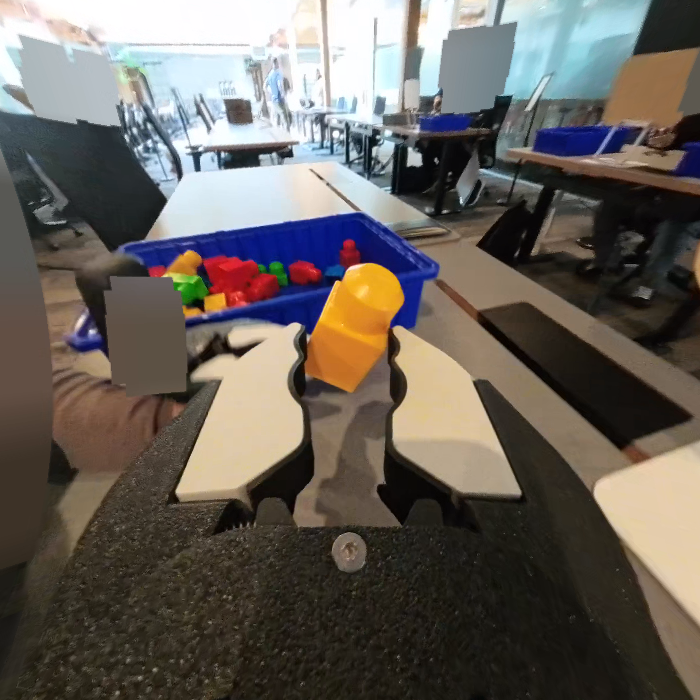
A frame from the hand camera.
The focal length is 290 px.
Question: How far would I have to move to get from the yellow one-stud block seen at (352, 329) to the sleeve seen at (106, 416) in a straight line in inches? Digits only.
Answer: 11.1

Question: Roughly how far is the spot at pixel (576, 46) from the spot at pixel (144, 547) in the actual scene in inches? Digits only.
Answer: 213.8

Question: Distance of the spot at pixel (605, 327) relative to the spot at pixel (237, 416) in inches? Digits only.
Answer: 21.9

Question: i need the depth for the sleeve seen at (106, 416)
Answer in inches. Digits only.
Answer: 10.7

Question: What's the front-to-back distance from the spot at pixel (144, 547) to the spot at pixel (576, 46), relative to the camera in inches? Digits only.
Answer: 128.7

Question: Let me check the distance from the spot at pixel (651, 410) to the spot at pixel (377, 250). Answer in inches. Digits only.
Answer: 16.6

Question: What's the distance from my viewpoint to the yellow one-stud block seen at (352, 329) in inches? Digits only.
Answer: 4.8

